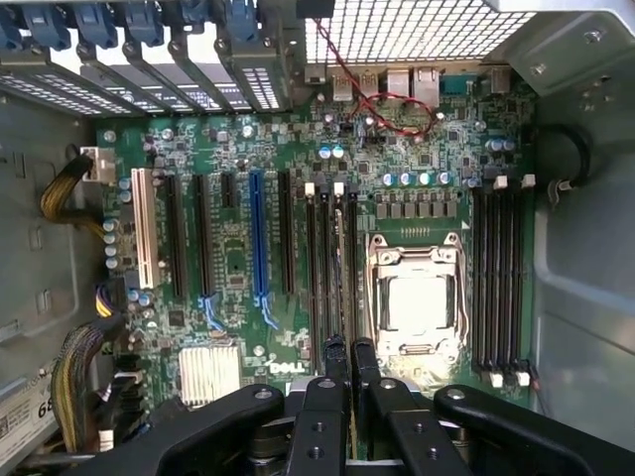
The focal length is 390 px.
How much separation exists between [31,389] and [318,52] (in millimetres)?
255

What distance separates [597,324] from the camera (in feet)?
0.76

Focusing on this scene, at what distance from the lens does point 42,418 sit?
0.762 ft

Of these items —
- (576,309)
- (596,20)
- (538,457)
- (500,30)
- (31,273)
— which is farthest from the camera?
(576,309)

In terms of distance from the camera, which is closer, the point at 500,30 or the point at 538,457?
the point at 538,457

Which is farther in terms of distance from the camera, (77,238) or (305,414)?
(77,238)

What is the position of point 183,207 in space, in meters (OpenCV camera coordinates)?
(-0.099, -0.026, 0.287)

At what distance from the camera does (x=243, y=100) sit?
24.6 cm

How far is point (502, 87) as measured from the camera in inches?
10.22

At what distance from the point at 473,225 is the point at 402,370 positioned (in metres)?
0.12

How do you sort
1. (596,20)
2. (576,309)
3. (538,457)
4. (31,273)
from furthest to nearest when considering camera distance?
(576,309) → (31,273) → (596,20) → (538,457)

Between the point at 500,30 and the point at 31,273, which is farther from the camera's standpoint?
the point at 31,273

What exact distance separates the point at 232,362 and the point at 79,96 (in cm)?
20.2

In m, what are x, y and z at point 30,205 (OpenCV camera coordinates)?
(-0.166, -0.021, 0.223)

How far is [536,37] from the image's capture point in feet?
0.64

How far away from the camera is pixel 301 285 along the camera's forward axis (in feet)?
0.96

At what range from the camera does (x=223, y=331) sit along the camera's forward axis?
29.5 centimetres

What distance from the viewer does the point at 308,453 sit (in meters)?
0.08

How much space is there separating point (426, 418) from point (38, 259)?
0.780ft

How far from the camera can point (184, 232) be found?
28.8cm

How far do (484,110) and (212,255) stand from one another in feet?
0.74

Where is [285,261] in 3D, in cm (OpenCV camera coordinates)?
(-2.3, 1.4, 28.7)

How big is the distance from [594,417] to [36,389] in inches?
13.19
